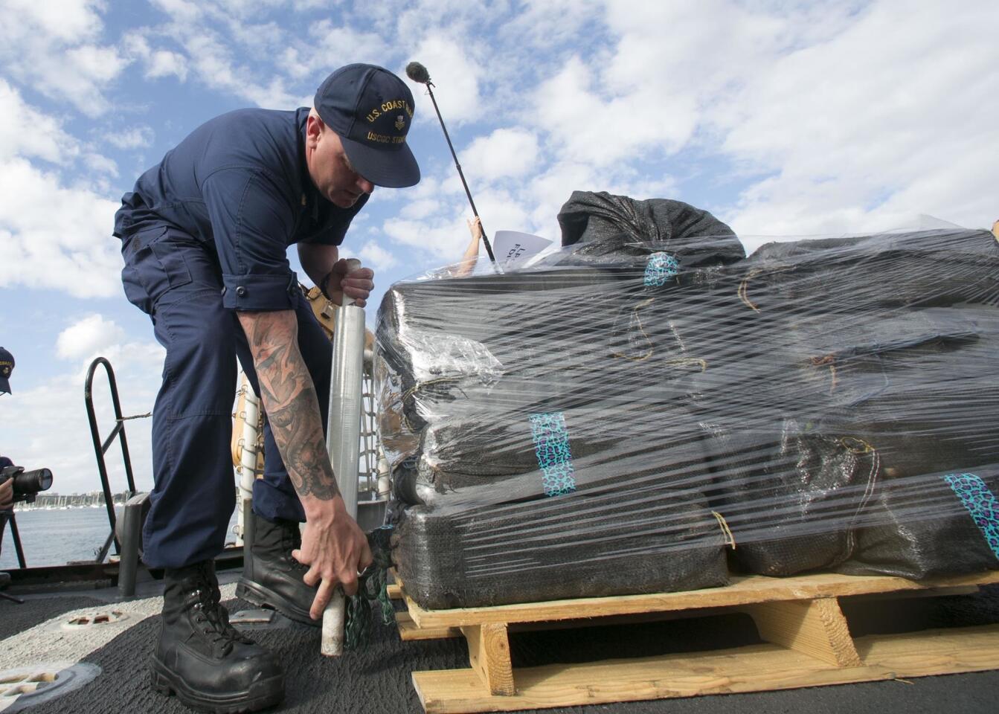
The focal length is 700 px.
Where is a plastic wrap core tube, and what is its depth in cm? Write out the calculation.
Location: (343, 436)
Endpoints: (334, 655), (352, 259)
Apparent size = √((352 − 334)² + (655 − 259)²) = 396 px
Actual size ≈ 56.5 cm
Distance = focal length × actual size / apparent size = 700 × 56.5 / 396 = 99.9 cm
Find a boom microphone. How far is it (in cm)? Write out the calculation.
Location: (425, 80)
Endpoints: (413, 62), (498, 270)
Apparent size = √((498 − 413)² + (270 − 62)²) = 225 px
Actual size ≈ 77.8 cm
Distance = focal length × actual size / apparent size = 700 × 77.8 / 225 = 242.0 cm
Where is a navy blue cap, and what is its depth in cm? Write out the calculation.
Location: (370, 122)
Endpoints: (343, 67), (404, 186)
Apparent size = √((404 − 343)² + (186 − 67)²) = 134 px
Actual size ≈ 18.5 cm
Distance = focal length × actual size / apparent size = 700 × 18.5 / 134 = 96.6 cm
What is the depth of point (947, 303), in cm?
103.5
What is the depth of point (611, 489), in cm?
88.7
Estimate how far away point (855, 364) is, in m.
0.972
